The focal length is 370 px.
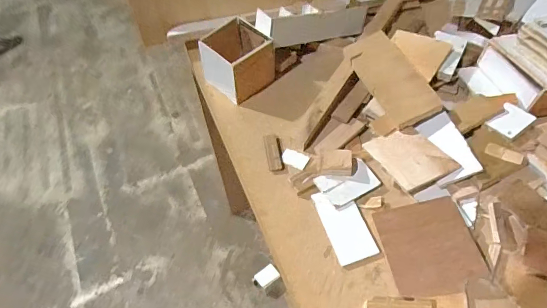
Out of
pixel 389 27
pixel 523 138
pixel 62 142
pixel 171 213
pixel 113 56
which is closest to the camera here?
pixel 523 138

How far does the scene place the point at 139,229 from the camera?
55.09 inches

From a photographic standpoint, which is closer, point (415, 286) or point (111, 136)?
point (415, 286)

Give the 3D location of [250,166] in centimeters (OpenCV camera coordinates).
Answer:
(-3.3, 1.8, 53.8)

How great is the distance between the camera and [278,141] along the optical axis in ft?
1.801

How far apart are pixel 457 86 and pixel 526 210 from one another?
228mm

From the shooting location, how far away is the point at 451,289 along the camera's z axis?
0.407 m

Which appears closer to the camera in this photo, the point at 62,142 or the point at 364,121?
the point at 364,121

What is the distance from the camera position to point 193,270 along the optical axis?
1.289 metres

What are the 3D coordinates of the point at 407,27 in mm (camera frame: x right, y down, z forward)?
(246, -233, 675)

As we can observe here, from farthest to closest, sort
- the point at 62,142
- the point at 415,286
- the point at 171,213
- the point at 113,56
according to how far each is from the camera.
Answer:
the point at 113,56, the point at 62,142, the point at 171,213, the point at 415,286

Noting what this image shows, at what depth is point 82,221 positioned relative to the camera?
140.0 centimetres

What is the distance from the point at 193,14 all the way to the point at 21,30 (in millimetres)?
1647

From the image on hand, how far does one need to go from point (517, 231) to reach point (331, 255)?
22.5 centimetres

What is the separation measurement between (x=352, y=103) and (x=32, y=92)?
1.675 m

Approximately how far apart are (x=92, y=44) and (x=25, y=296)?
1210 millimetres

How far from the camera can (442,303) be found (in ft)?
1.326

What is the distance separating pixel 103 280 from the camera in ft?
4.219

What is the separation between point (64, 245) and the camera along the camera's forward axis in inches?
52.88

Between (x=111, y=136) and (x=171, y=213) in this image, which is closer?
(x=171, y=213)

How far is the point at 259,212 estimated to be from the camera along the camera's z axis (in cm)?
50.0

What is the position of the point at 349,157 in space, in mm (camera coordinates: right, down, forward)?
(102, 5, 492)

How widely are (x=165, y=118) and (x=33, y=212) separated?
2.076 feet
